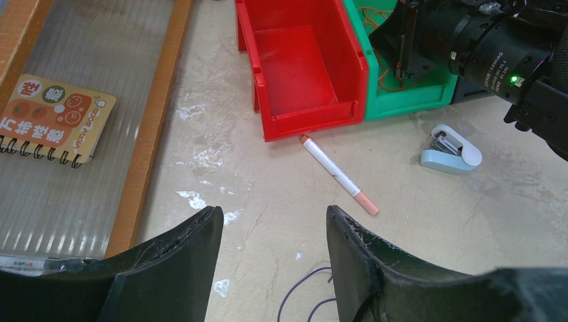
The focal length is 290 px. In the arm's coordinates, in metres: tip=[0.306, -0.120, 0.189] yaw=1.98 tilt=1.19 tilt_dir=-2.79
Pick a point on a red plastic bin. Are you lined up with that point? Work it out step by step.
Red plastic bin: pixel (297, 36)
Going straight down, the gripper lands at: (258, 242)
Error right in the picture ≈ 0.043 m
Error up in the picture ≈ 0.275 m
Picture right, in the arm's axes = (cos(yaw), sin(yaw)) = (cos(1.98), sin(1.98)) = (-0.398, 0.917)
Picture up, in the arm's axes = (-sin(yaw), cos(yaw)) = (-0.917, -0.398)
Move = error right × picture right + error up × picture up = 0.043 × (-0.398, 0.917) + 0.275 × (-0.917, -0.398) = (-0.269, -0.070) m
Goal = tip + move = (0.306, -0.120) + (-0.269, -0.070) = (0.037, -0.190) m
Distance to move = √((-0.269)² + (-0.070)²) = 0.278 m
Lined up (within 0.02 m)? 0.278 ≥ 0.02, so no
